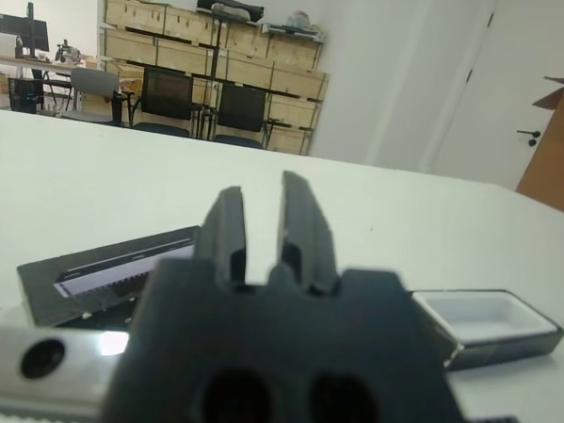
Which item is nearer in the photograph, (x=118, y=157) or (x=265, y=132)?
(x=118, y=157)

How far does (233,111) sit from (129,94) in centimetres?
82.9

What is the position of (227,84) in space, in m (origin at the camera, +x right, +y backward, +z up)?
(-0.468, -2.357, 1.090)

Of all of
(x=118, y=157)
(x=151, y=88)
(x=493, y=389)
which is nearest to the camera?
(x=493, y=389)

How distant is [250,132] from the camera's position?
8.356 ft

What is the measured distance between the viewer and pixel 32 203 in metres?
0.24

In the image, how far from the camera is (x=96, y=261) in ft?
0.48

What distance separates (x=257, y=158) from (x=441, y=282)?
430mm

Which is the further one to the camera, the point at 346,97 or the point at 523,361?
the point at 346,97

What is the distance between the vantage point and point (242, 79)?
2.42 m

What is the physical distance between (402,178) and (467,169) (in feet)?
6.68

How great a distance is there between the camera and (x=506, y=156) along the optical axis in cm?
203.5

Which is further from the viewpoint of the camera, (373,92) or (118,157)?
(373,92)

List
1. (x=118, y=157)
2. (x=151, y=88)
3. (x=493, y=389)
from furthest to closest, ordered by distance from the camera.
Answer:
(x=151, y=88) > (x=118, y=157) > (x=493, y=389)

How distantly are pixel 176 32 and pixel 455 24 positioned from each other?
2.30 meters

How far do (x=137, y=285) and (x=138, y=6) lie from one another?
2913 millimetres

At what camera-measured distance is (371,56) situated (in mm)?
2440

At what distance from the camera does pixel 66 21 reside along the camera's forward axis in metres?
2.56

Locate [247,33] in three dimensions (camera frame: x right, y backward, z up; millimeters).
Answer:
(-297, -2354, 1514)

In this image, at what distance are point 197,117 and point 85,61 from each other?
1303 millimetres

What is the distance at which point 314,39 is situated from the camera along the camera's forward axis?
7.999ft

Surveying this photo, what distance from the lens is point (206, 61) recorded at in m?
2.37

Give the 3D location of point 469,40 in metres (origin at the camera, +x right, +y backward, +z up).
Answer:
(1.545, -2.401, 1.410)
